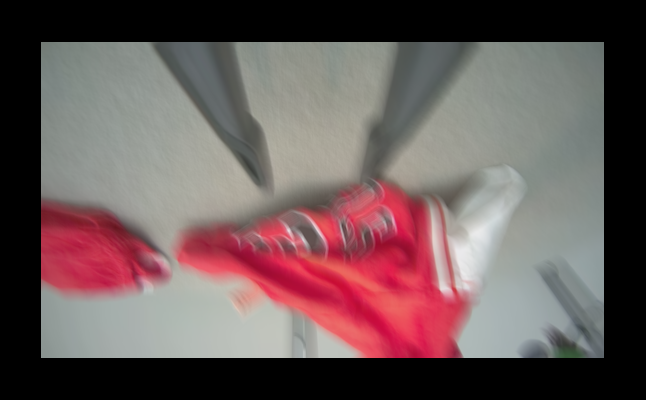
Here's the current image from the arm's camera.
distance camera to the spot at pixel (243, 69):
6 inches
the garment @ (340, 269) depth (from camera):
8 inches
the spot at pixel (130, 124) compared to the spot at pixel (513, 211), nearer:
The spot at pixel (130, 124)
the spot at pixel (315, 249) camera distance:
8 inches
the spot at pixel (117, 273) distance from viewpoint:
10 inches
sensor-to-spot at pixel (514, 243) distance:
13 inches
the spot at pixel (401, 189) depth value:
9 inches
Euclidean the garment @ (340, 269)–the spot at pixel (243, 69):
7 inches
